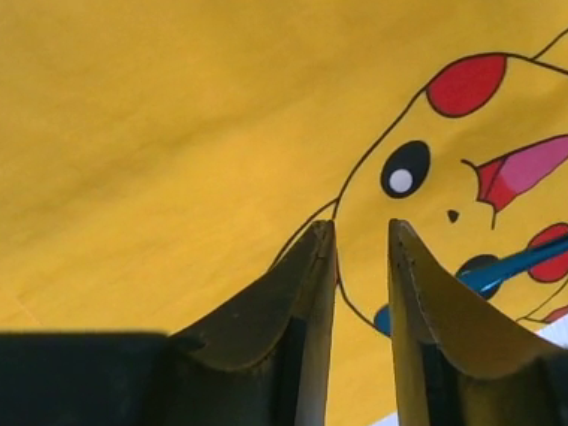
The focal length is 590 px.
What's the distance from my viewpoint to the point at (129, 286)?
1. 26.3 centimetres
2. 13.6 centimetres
1

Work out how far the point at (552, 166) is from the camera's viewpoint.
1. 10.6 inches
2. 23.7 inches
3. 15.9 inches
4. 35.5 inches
1

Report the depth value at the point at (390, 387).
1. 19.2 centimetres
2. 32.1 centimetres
2

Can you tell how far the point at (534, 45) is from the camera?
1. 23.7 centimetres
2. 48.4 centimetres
1

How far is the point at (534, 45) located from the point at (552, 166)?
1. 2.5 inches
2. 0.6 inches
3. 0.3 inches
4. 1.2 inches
1

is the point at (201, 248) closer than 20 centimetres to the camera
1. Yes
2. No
2

